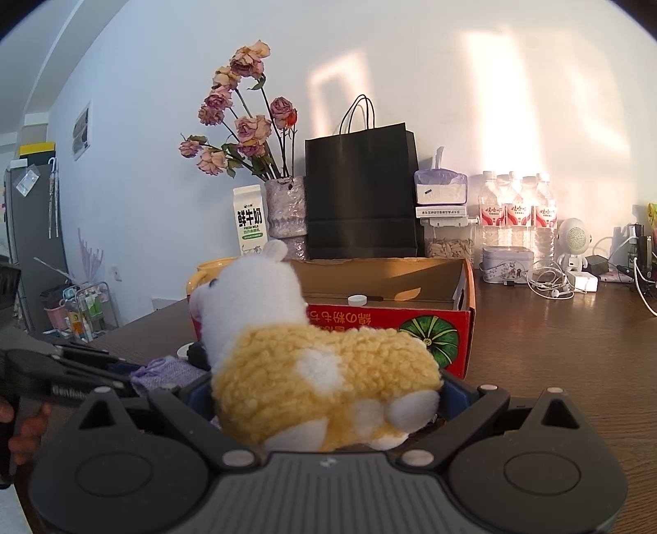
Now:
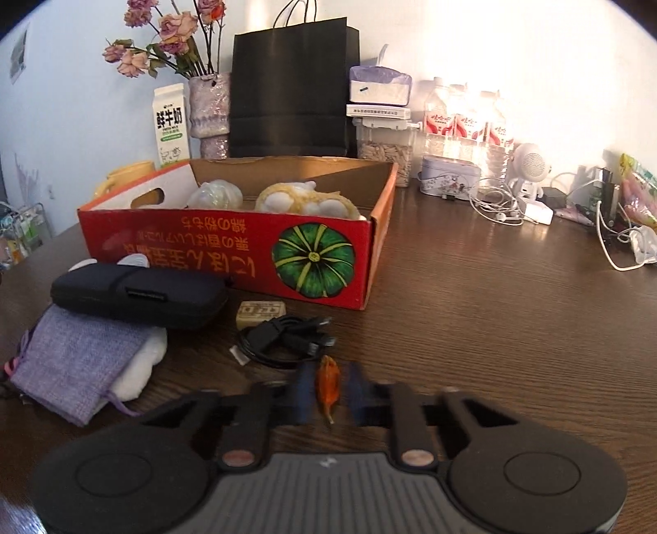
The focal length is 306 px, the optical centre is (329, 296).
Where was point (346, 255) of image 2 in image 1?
[452, 338]
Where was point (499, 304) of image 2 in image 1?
[563, 365]
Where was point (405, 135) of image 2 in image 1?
[466, 230]
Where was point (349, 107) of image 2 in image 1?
[418, 209]
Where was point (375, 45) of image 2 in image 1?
[427, 144]
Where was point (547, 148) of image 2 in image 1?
[586, 219]
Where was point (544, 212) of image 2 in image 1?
[591, 280]
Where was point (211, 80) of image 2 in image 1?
[288, 183]
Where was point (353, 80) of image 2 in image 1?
[418, 184]
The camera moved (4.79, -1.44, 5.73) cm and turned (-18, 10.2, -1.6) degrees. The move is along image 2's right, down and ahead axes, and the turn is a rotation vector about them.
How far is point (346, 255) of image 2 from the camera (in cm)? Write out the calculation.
In image 1: (452, 338)
Lens distortion: too large to triangulate
Estimated depth: about 19.8 cm
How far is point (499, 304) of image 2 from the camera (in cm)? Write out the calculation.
In image 1: (563, 365)
Lens distortion: too large to triangulate
Estimated depth: about 23.5 cm
